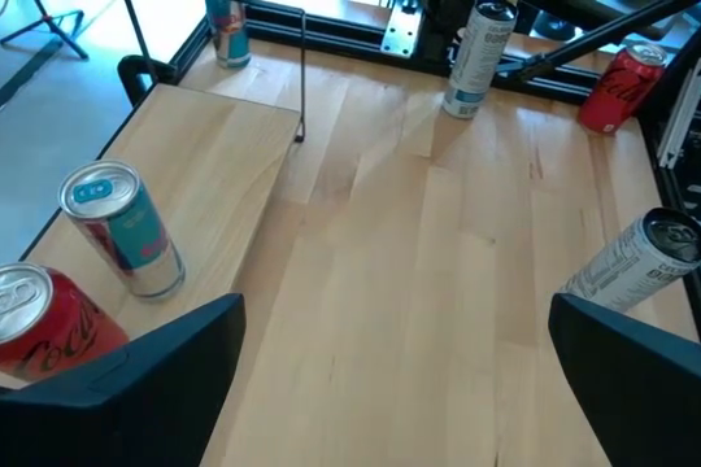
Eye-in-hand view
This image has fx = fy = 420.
From the camera's view, which way should the gripper move to get away from the red can seen at 31,328: right or left?
=> right
To push the red can seen at 31,328 out of the shot without it ever being centred, should the camera turn right or left?
=> right
Swinging the camera left or right would put the silver lid seen at 3,300 farther from the centre of view. Which is it?
=> right
